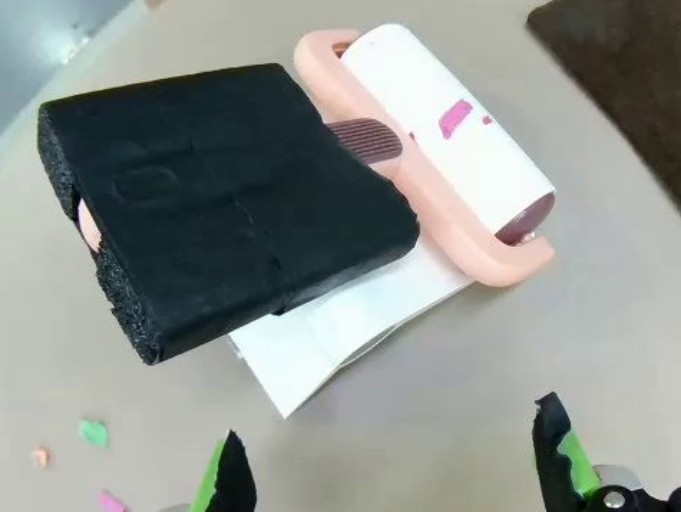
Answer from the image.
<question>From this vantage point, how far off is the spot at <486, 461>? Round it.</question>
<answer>0.22 metres.</answer>
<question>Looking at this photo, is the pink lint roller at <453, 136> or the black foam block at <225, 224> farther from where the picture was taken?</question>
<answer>My answer is the pink lint roller.</answer>
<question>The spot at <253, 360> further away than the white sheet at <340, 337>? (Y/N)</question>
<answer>Y</answer>
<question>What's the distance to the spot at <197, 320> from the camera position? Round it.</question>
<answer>About 0.11 metres from the camera.</answer>
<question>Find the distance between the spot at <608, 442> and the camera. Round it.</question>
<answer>That's 0.21 metres.</answer>
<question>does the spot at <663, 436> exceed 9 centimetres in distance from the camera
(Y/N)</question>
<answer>Y</answer>
